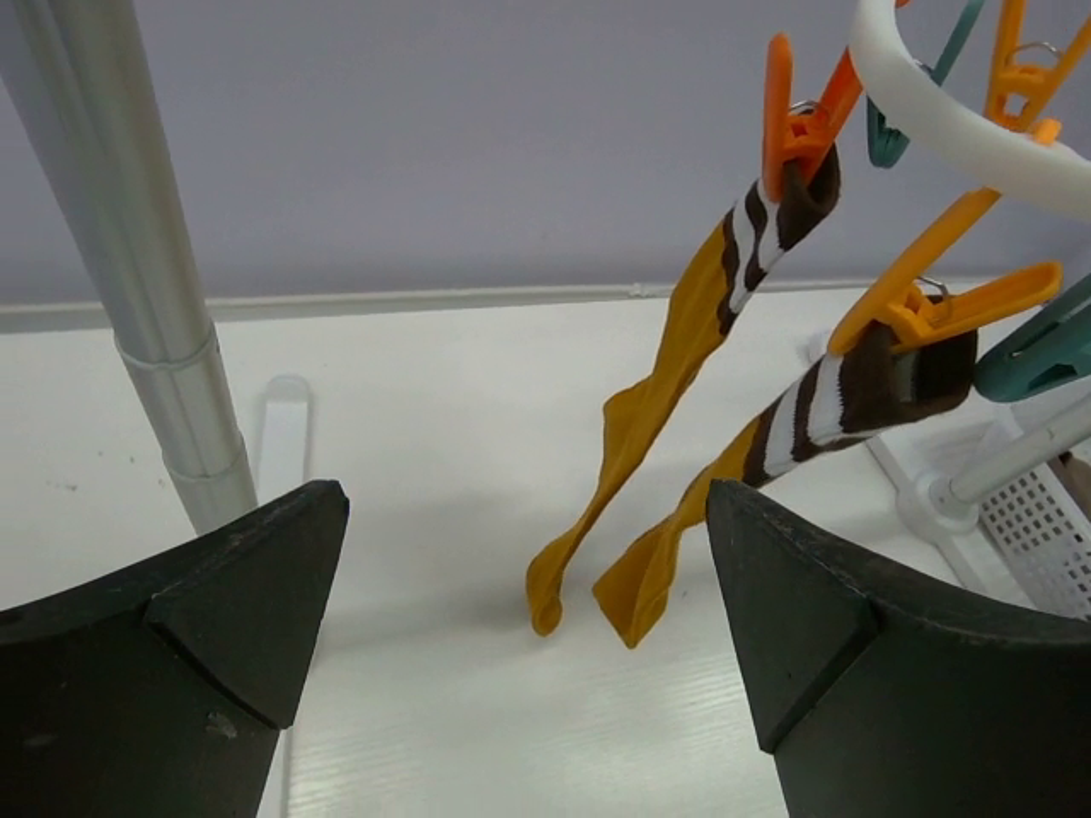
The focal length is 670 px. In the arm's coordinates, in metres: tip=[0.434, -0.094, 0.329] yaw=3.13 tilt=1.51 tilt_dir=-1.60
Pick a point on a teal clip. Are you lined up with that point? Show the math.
Teal clip: at (1044, 357)
Where the gripper would land, going straight down: (435, 739)
Error right in the picture ≈ 0.129 m
Error up in the picture ≈ 0.035 m
Picture right, in the arm's axes = (cos(yaw), sin(yaw)) = (cos(3.13), sin(3.13)) = (-1.000, 0.012)
Picture up, in the arm's axes = (-sin(yaw), cos(yaw)) = (-0.012, -1.000)
Move = error right × picture right + error up × picture up = 0.129 × (-1.000, 0.012) + 0.035 × (-0.012, -1.000) = (-0.129, -0.033) m
New position = tip + move = (0.434, -0.094) + (-0.129, -0.033) = (0.305, -0.127) m
Distance to move = √((-0.129)² + (-0.033)²) = 0.133 m
Lined up (within 0.02 m)? 0.133 ≥ 0.02, so no
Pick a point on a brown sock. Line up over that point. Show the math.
Brown sock: at (759, 230)
Where the gripper would land, going straight down: (435, 739)
Error right in the picture ≈ 0.078 m
Error up in the picture ≈ 0.107 m
Picture right, in the arm's axes = (cos(yaw), sin(yaw)) = (cos(3.13), sin(3.13)) = (-1.000, 0.012)
Picture up, in the arm's axes = (-sin(yaw), cos(yaw)) = (-0.012, -1.000)
Move = error right × picture right + error up × picture up = 0.078 × (-1.000, 0.012) + 0.107 × (-0.012, -1.000) = (-0.079, -0.106) m
New position = tip + move = (0.434, -0.094) + (-0.079, -0.106) = (0.355, -0.200) m
Distance to move = √((-0.079)² + (-0.106)²) = 0.132 m
Lined up to begin with (within 0.02 m)? 0.132 ≥ 0.02, so no
